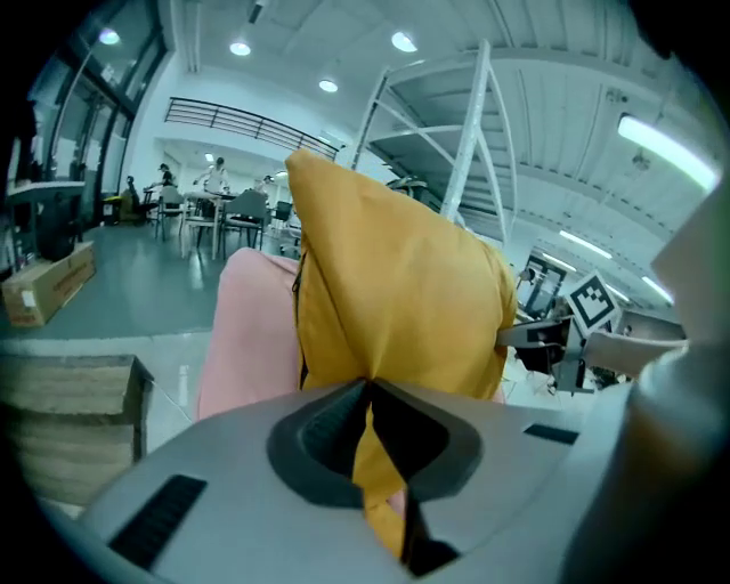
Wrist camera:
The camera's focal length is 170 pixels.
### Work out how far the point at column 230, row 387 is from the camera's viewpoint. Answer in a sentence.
Its depth is about 16 centimetres.

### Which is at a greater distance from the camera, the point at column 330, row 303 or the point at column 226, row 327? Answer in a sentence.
The point at column 226, row 327 is farther.

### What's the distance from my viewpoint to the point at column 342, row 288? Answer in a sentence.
The point at column 342, row 288 sits about 11 centimetres away.

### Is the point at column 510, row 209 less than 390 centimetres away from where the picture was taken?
yes

